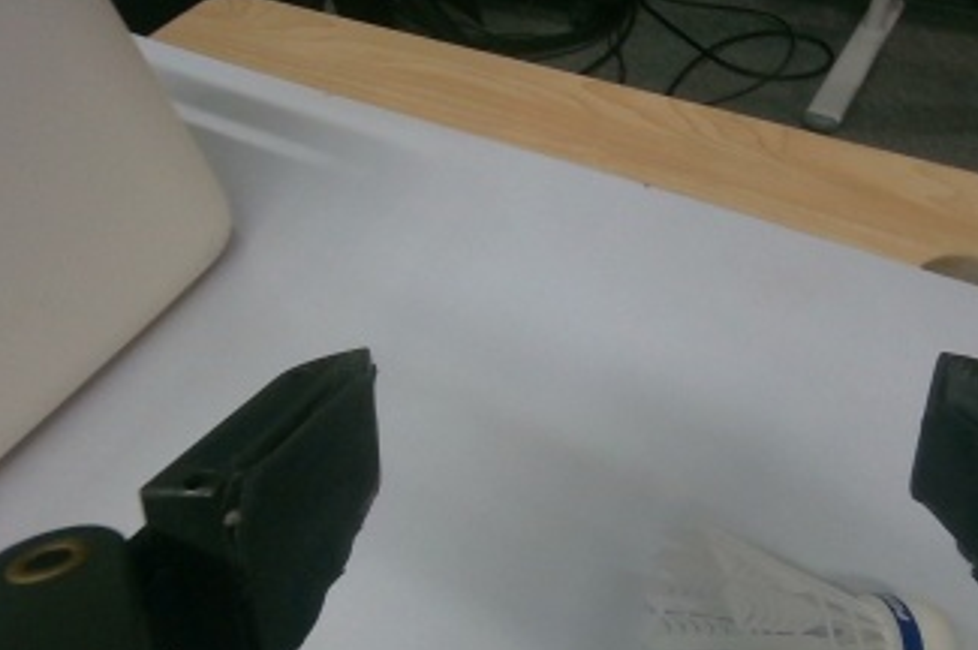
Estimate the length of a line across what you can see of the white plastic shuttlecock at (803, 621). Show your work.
True size ~ 8.0 cm
Edges: (654, 621), (943, 621)
Apparent size = 943 - 654 = 289 px
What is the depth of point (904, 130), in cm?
129.6
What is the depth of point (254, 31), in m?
0.459
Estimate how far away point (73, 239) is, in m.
0.230
